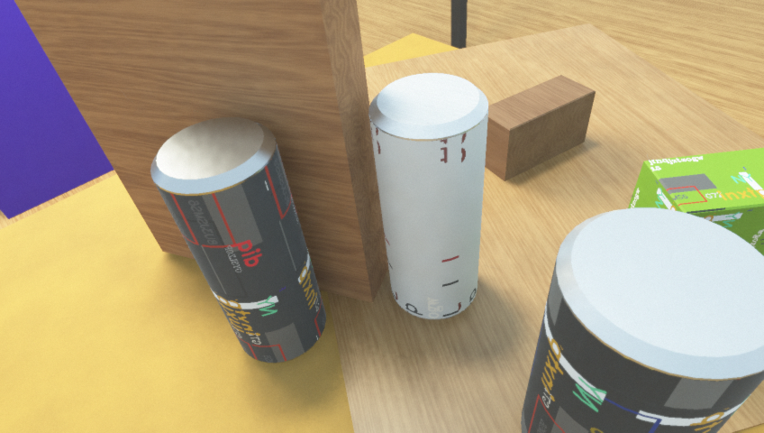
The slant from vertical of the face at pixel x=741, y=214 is 0 degrees.
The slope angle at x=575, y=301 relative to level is 45 degrees.
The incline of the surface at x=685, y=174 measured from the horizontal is 0 degrees.
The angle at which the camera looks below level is 43 degrees.
